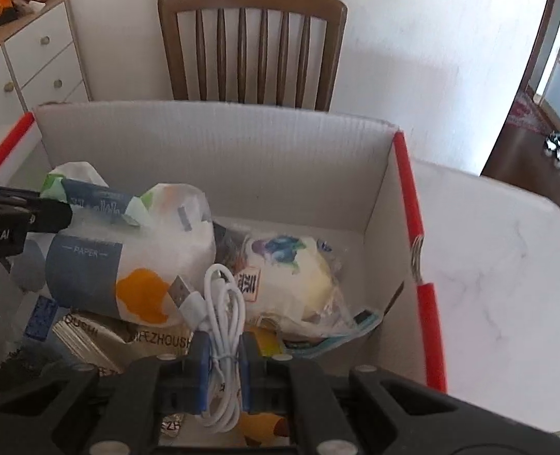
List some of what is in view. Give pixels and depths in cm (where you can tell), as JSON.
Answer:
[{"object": "wrapped roll", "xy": [285, 275], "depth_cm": 21.3}, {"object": "pale table", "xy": [508, 270], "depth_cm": 32.4}, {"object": "coiled white USB cable", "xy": [221, 306]}, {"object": "plastic-wrapped tissue pack", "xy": [135, 254], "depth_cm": 18.7}]

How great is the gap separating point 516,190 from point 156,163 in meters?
0.402

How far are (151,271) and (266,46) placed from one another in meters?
0.903

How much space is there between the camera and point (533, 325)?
0.287 m

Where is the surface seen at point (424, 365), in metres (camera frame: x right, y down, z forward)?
(0.066, 0.059, 0.156)

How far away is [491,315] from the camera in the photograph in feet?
0.954

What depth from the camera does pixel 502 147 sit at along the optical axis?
191.8 cm

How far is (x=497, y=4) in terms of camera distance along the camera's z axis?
30.38 inches

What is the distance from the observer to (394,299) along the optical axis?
217 millimetres

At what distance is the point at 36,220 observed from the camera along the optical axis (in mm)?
167

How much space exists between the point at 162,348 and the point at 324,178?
0.556 feet

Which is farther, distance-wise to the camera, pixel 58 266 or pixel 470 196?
pixel 470 196

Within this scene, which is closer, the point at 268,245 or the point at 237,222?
the point at 268,245

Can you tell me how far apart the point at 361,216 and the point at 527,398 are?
21.0 centimetres

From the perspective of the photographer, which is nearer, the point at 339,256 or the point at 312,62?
the point at 339,256

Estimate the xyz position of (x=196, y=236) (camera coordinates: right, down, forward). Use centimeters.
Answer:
(-4.5, 0.4, 20.2)

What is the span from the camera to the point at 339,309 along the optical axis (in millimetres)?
219

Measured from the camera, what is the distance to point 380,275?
0.259m
